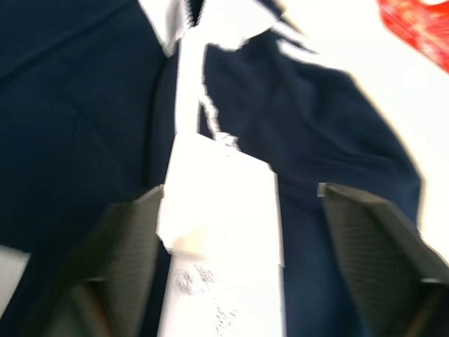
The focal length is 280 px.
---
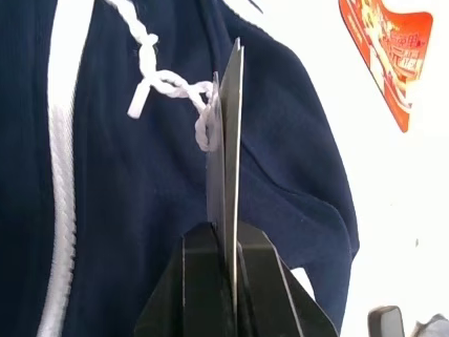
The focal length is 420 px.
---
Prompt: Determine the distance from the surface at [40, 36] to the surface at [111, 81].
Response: approx. 26 millimeters

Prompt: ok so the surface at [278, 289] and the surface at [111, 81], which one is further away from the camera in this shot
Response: the surface at [111, 81]

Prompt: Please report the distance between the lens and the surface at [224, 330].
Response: approx. 59 millimeters

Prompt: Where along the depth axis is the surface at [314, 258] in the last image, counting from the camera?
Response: approx. 193 millimeters

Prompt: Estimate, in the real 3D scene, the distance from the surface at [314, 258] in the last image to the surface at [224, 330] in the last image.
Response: approx. 141 millimeters

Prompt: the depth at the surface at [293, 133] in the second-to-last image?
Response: approx. 215 millimeters

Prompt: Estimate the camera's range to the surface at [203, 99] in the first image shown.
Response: approx. 178 millimeters

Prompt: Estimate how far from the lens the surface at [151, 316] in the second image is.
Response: approx. 62 millimeters

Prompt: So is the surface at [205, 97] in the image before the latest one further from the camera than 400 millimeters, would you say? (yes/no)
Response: no

